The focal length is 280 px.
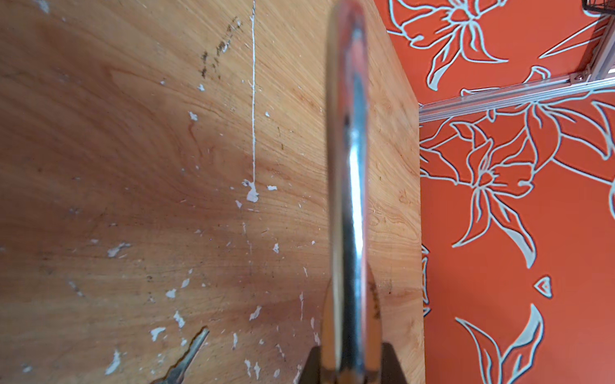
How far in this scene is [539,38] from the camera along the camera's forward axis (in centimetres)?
50.2

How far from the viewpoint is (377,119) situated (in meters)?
0.431

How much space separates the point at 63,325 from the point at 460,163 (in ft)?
2.549

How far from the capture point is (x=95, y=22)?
5.41 inches

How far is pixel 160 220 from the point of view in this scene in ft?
0.495

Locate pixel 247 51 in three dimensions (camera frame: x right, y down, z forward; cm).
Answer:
(-4.1, -9.4, 21.1)

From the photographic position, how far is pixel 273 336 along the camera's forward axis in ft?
0.678

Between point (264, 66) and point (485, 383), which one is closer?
point (264, 66)

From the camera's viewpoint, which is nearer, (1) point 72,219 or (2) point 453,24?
(1) point 72,219

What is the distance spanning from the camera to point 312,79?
0.279 metres

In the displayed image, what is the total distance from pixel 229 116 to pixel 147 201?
7.3 centimetres

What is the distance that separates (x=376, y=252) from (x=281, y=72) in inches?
10.12

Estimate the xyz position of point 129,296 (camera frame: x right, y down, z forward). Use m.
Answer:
(-0.078, 0.044, 0.137)

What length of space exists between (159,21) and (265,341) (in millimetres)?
192

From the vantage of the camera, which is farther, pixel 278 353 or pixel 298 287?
pixel 298 287

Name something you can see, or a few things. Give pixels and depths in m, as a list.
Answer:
- key (169, 382): 0.146 m

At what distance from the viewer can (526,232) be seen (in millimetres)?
574

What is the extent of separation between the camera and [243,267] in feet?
0.625
